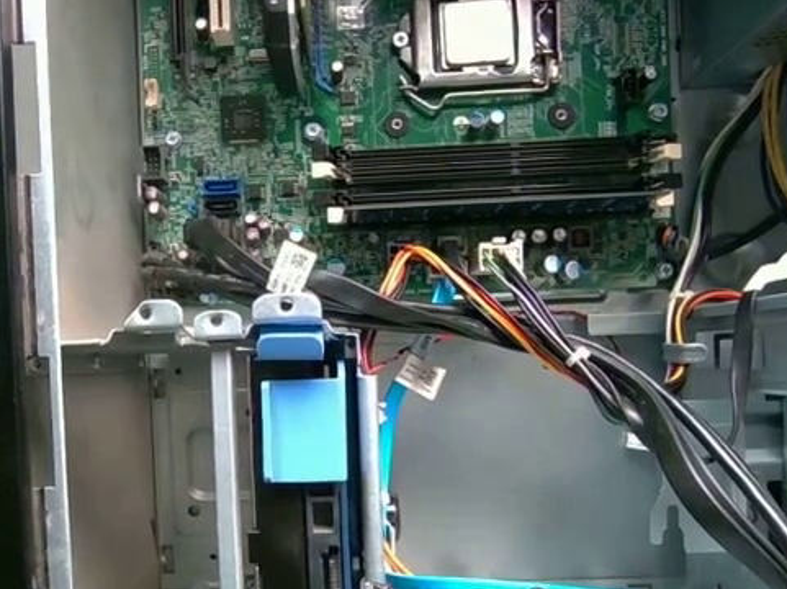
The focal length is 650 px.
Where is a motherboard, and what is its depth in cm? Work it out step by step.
Location: (354, 116)
Opposite edges: (143, 134), (671, 134)
Span in the image = 671 - 143 = 528 px
Physical span: about 24.3 cm
Depth = focal length * physical span / span in the image = 650 * 24.3 / 528 = 29.9 cm
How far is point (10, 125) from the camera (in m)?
0.152
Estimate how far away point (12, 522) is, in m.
0.151
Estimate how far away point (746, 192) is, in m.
0.295
